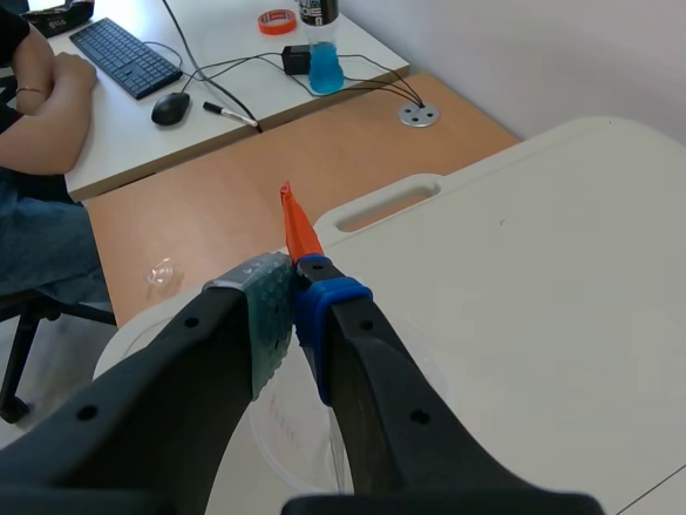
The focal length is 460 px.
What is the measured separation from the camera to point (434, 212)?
0.403 meters

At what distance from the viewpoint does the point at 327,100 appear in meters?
0.901

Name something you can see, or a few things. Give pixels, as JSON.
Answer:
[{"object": "orange handle", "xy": [297, 226]}]

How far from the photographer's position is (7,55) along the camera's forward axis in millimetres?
990

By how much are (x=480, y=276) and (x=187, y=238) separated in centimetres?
49.0

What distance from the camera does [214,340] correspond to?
8.7 centimetres

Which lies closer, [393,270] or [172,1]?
[393,270]

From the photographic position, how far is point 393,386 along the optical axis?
73 millimetres

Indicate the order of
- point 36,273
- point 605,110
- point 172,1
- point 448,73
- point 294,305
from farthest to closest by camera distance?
1. point 172,1
2. point 36,273
3. point 448,73
4. point 605,110
5. point 294,305

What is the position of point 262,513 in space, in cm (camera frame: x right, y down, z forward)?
(-4.7, 14.9, 26.4)

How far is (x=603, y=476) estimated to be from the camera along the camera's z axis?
26.6 centimetres

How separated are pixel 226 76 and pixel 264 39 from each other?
0.544 feet

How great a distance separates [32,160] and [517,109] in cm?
83.4

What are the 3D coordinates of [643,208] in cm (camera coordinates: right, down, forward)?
(25.6, -4.2, 39.1)

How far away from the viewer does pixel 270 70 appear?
97.3cm

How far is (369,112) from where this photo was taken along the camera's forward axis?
873 mm

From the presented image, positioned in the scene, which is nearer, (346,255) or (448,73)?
(346,255)

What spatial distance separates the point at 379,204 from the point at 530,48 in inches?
18.20
